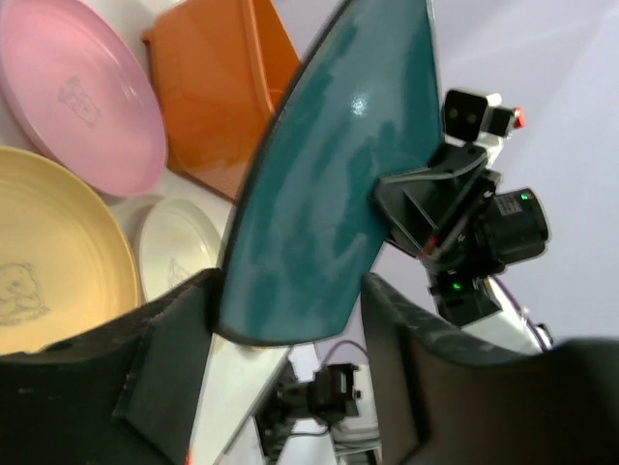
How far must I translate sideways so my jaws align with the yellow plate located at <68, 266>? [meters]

0.192 meters left

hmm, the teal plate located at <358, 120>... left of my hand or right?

Right

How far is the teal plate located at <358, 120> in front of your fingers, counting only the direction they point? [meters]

0.086 meters

